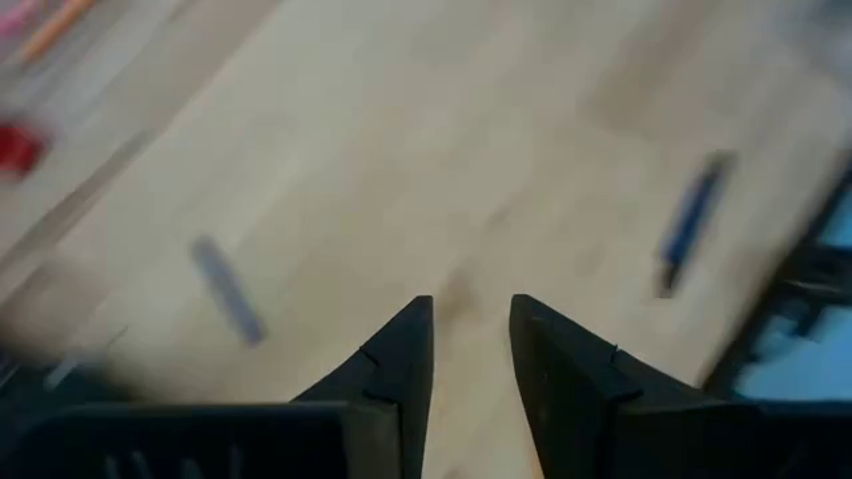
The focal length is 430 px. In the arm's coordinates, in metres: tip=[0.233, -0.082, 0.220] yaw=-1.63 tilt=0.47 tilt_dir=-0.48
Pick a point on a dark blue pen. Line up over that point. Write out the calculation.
Dark blue pen: at (692, 228)
Going straight down, the gripper lands at: (383, 292)
Error right in the picture: about 0.274 m
Error up in the picture: about 0.055 m
Picture right, in the arm's axes = (cos(yaw), sin(yaw)) = (cos(-1.63), sin(-1.63)) = (-0.059, -0.998)
Picture up, in the arm's axes = (-sin(yaw), cos(yaw)) = (0.998, -0.059)
Move = error right * picture right + error up * picture up = 0.274 * (-0.059, -0.998) + 0.055 * (0.998, -0.059) = (0.039, -0.277) m
New position = tip + move = (0.233, -0.082) + (0.039, -0.277) = (0.272, -0.359) m
Length of the move = sqrt(0.039^2 + (-0.277)^2) = 0.280 m
Already lined up (within 0.02 m)? 0.280 >= 0.02, so no
